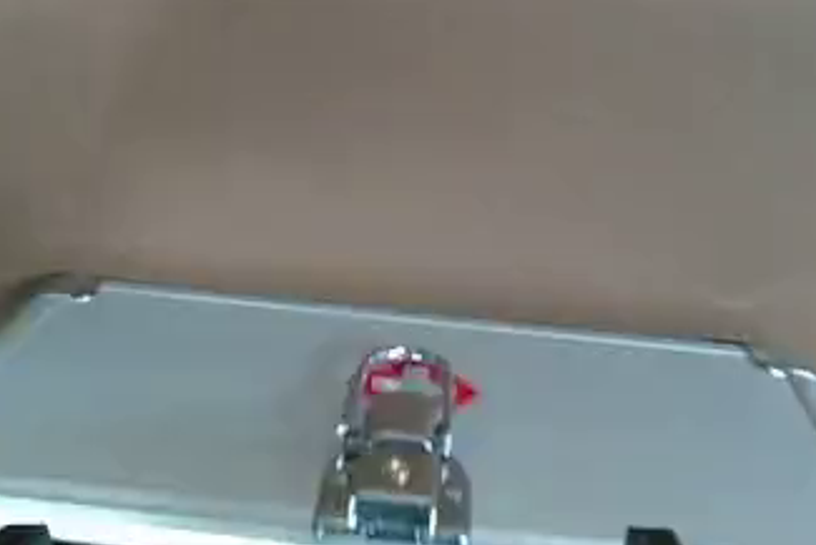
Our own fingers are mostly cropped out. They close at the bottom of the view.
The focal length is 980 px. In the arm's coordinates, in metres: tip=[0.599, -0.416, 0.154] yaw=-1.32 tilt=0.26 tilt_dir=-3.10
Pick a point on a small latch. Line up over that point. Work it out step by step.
Small latch: at (395, 483)
Where the gripper would land: (404, 201)
Gap right in the picture: about 0.005 m
Gap up in the picture: about -0.026 m
Picture right, in the arm's axes = (cos(yaw), sin(yaw)) = (cos(-1.32), sin(-1.32)) = (0.248, -0.969)
Picture up, in the arm's axes = (-sin(yaw), cos(yaw)) = (0.969, 0.248)
Move = gap right * picture right + gap up * picture up = 0.005 * (0.248, -0.969) + (-0.026) * (0.969, 0.248) = (-0.024, -0.011) m
Target = tip + move = (0.599, -0.416) + (-0.024, -0.011) = (0.575, -0.427) m
Length of the move = sqrt((-0.024)^2 + (-0.011)^2) = 0.026 m
Lined up before moving (within 0.02 m)? 0.026 >= 0.02, so no
